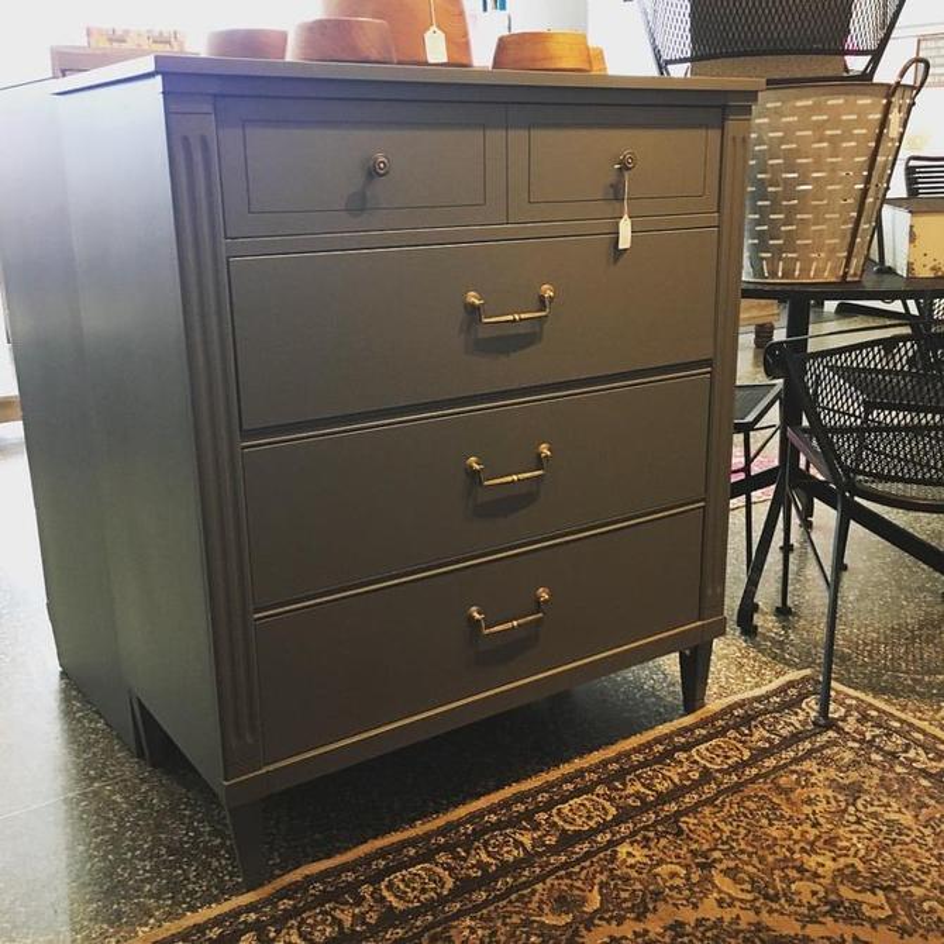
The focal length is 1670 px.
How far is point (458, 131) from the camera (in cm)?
250.3
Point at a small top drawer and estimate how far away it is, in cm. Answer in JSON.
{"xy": [358, 166], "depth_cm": 243.1}
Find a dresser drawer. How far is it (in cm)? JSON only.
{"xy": [445, 340], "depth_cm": 257.1}
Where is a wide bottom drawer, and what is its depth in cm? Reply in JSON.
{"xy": [455, 499], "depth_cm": 265.3}
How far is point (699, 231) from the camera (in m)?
2.806
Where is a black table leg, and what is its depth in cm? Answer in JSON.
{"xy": [785, 476], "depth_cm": 351.6}
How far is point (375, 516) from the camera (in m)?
2.577
